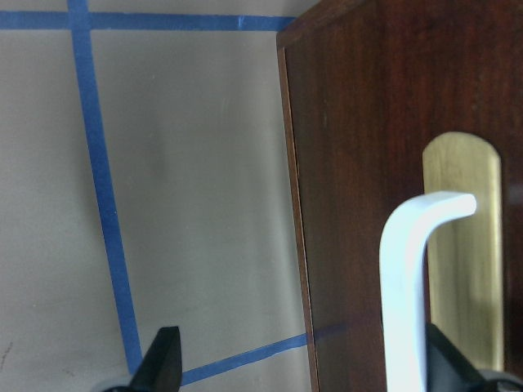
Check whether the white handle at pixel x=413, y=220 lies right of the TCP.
Yep.
